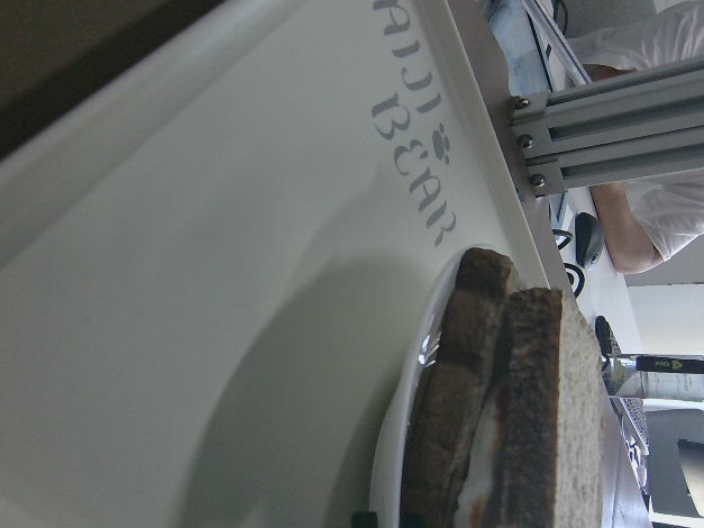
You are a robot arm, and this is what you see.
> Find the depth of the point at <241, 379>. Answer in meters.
Approximately 0.147 meters.
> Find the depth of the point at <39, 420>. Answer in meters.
Approximately 0.102 meters.
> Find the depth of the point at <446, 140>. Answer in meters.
Approximately 0.269 meters.
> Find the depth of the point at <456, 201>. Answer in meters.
Approximately 0.273 meters.
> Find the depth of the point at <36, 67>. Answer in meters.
Approximately 0.109 meters.
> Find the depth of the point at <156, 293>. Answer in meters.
Approximately 0.127 meters.
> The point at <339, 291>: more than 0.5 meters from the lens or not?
No.
